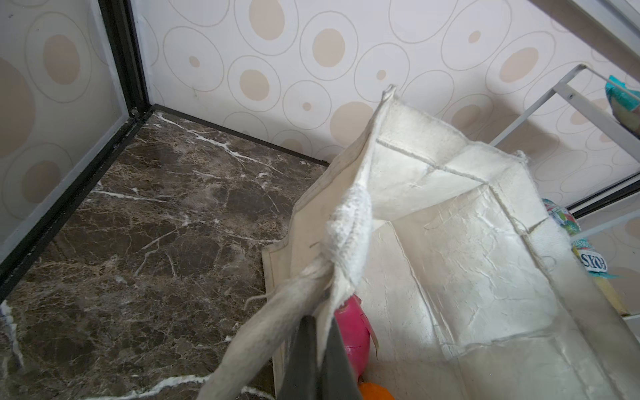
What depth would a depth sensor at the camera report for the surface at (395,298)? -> about 318 mm
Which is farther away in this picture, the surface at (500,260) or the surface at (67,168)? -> the surface at (67,168)
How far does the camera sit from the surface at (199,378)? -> about 254 mm
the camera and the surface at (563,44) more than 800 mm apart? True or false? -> false
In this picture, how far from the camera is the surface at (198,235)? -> about 341 mm
